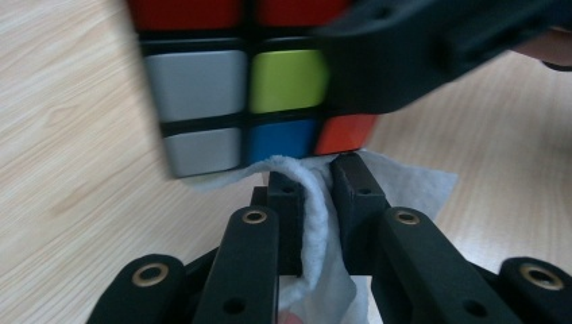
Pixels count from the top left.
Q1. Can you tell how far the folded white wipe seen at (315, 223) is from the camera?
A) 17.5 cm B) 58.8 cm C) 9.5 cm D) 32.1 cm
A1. C) 9.5 cm

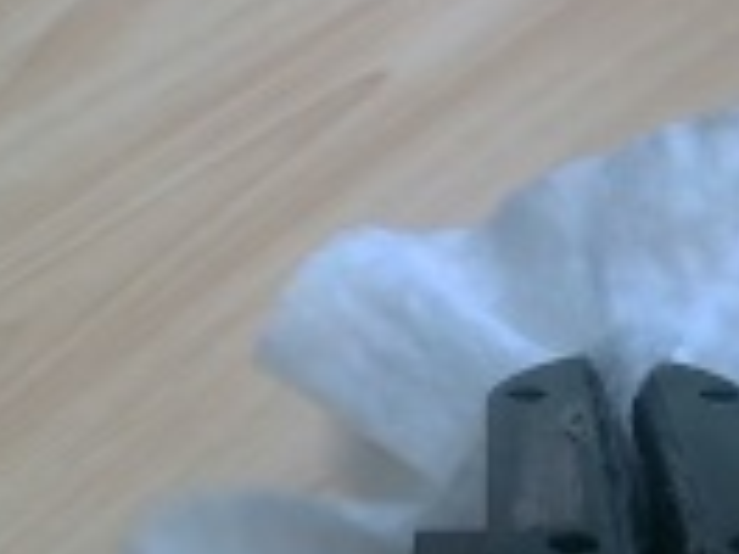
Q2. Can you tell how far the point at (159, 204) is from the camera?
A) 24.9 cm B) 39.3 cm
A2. A) 24.9 cm

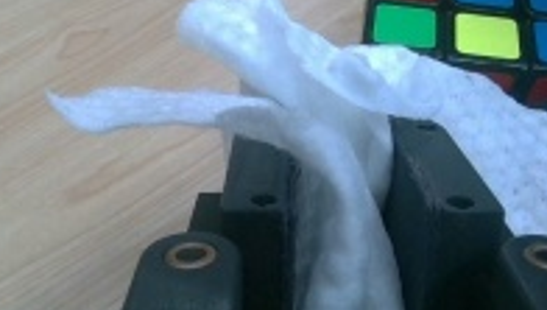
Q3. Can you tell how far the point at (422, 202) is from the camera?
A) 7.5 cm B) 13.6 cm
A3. A) 7.5 cm

